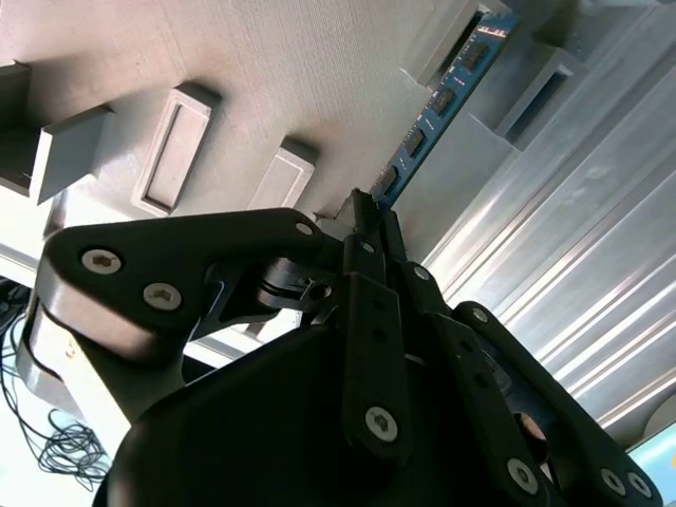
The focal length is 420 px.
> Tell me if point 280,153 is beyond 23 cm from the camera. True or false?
false
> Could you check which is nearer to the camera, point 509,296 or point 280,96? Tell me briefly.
Point 280,96, by the look of it.
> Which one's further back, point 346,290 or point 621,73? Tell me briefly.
I'd go with point 621,73.
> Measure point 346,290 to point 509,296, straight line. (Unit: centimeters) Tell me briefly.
I'd say 16.4 cm.
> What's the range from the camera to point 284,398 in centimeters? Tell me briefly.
7.1 cm from the camera.
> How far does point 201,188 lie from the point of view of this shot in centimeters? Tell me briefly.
I'd estimate 19.7 cm.
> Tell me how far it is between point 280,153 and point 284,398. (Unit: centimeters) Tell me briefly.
12.5 cm
